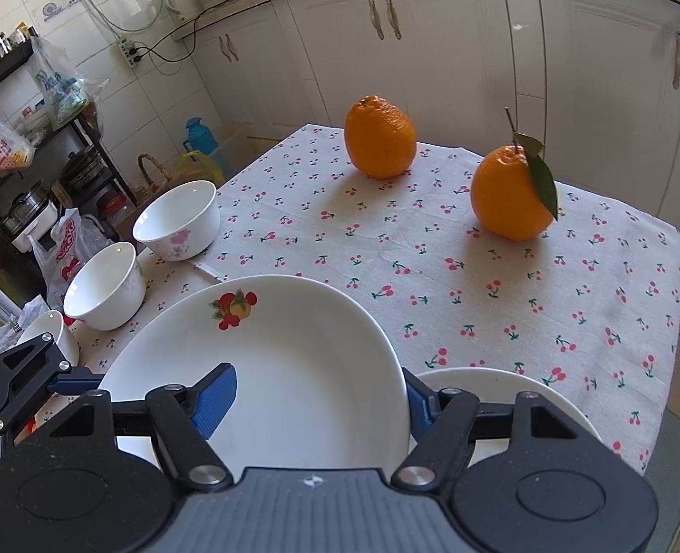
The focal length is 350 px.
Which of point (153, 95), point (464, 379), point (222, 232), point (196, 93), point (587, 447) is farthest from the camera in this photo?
point (196, 93)

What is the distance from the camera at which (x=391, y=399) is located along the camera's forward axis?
0.377 ft

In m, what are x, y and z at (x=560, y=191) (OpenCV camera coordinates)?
(0.239, -0.093, 0.319)

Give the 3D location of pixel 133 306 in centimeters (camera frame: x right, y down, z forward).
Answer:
(-22.4, 3.1, 33.7)

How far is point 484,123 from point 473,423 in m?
1.04

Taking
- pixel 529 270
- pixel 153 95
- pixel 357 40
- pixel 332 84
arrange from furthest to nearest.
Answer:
1. pixel 153 95
2. pixel 332 84
3. pixel 357 40
4. pixel 529 270

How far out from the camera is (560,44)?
579mm

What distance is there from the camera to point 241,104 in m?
1.60

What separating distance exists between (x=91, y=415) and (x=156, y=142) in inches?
75.53

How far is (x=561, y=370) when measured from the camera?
207mm

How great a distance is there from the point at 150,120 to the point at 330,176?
1610 millimetres

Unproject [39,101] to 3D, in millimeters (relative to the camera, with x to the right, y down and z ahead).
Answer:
(-1327, -819, 1003)

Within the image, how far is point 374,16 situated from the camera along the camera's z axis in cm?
84.8

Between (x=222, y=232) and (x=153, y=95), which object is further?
(x=153, y=95)

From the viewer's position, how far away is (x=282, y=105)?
1444 mm

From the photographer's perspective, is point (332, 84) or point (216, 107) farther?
point (216, 107)

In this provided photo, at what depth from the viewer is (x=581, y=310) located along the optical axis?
232 millimetres

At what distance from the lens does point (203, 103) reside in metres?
1.70

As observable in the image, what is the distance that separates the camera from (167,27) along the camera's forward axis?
132.6cm

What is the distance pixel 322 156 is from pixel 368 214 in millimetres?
155

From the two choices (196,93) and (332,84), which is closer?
(332,84)

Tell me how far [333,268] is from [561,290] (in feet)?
0.67

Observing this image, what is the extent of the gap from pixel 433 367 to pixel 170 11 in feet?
6.60
